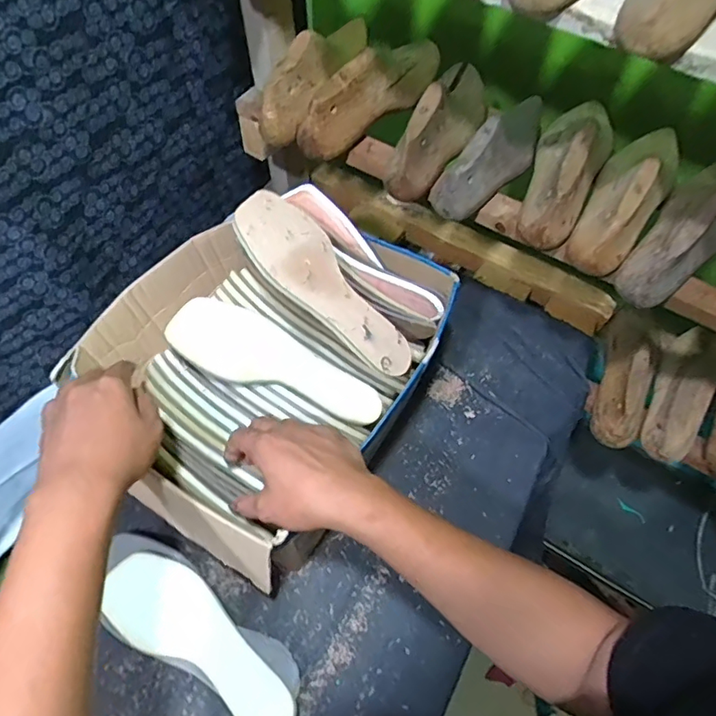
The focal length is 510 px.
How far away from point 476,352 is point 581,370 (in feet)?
0.494

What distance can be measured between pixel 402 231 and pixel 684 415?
0.503 meters

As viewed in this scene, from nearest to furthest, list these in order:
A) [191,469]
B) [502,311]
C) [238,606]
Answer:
[191,469]
[238,606]
[502,311]

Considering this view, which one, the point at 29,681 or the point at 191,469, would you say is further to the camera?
the point at 191,469

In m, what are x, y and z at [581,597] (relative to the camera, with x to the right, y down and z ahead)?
(0.182, 0.195, 0.418)

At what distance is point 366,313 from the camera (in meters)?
0.539

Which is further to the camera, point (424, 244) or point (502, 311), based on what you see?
point (424, 244)

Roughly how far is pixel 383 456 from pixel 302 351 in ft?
0.584

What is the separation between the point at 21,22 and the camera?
1.616ft

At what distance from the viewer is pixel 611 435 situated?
26.50 inches

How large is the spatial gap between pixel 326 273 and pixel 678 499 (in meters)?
0.780

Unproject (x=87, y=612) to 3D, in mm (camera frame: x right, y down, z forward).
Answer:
(-166, 156, 315)

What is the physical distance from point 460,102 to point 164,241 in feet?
1.552

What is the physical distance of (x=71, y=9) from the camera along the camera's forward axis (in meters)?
0.528

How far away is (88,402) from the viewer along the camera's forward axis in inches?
15.65

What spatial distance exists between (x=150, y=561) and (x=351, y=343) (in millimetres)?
324

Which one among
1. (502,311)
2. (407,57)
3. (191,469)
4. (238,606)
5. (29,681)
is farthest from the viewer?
(502,311)

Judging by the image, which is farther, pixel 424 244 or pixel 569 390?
pixel 424 244

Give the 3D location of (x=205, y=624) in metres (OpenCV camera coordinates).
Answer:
(-0.158, 0.277, 0.533)

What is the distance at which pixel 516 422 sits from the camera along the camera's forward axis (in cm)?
68.9

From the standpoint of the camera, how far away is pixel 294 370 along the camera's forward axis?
571 mm

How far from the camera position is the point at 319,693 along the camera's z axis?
0.531m

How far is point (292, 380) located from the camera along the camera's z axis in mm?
568
